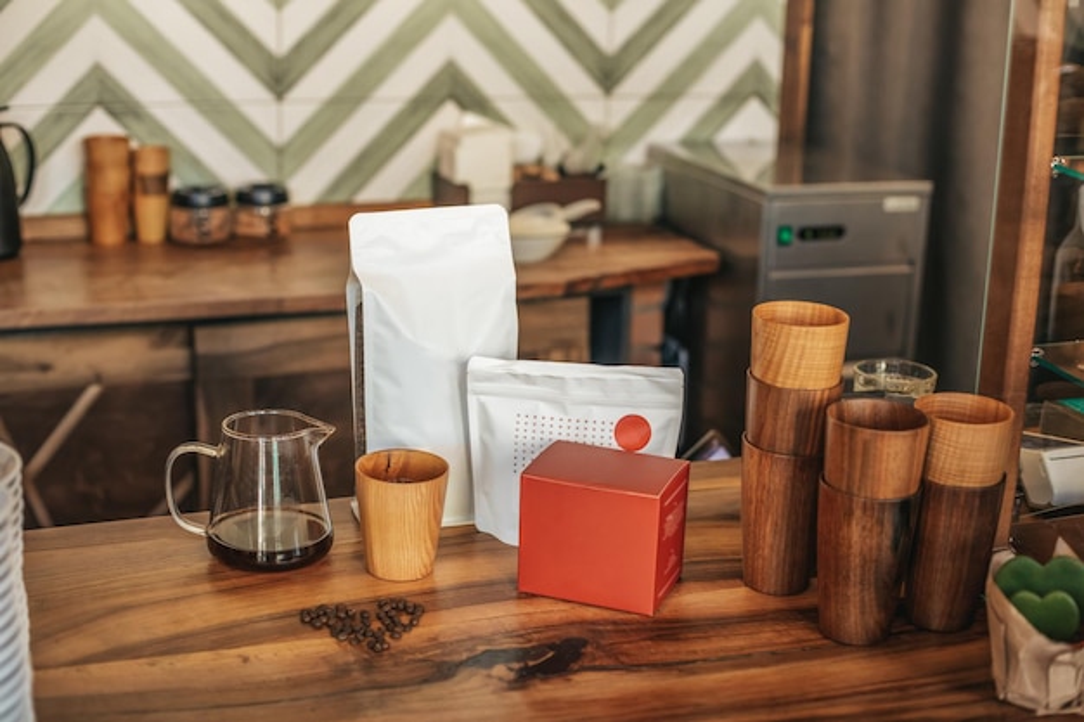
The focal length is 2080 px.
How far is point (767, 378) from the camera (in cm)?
155.3
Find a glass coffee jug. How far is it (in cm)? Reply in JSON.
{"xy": [264, 490], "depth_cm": 160.3}
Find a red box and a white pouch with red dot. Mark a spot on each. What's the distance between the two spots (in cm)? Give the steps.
Red box: at (601, 525), depth ≈ 154.1 cm
White pouch with red dot: at (561, 416), depth ≈ 165.3 cm
Gap in the image plane ≈ 8.3 cm
Depth gap = 165.3 - 154.1 = 11.2 cm
Distance = √(gap in the image plane² + depth gap²) = √(8.3² + 11.2²) = 13.9 cm
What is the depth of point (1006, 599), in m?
1.439
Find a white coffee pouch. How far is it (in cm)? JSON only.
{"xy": [426, 329], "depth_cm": 165.8}
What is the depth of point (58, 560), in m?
1.623
